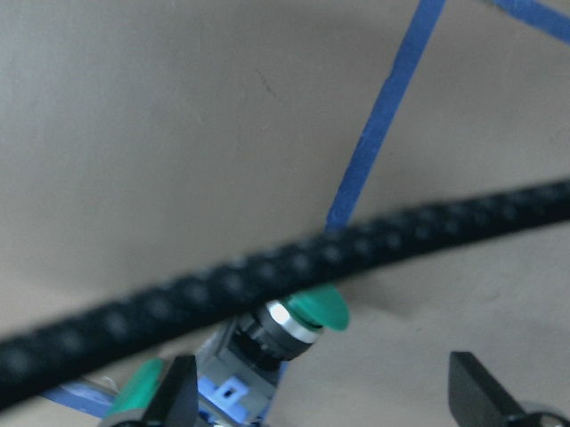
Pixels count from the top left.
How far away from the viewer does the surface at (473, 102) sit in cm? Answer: About 17.9 cm.
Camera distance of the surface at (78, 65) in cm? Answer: About 17.5 cm.
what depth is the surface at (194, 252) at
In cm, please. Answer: About 19.0 cm.
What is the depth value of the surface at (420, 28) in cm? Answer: About 17.4 cm.
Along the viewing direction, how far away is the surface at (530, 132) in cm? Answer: About 18.1 cm.
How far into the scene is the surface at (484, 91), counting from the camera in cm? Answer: About 17.8 cm.
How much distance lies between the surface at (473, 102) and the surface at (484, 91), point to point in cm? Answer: About 0.7 cm.
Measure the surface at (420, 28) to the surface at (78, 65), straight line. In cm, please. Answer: About 14.6 cm.
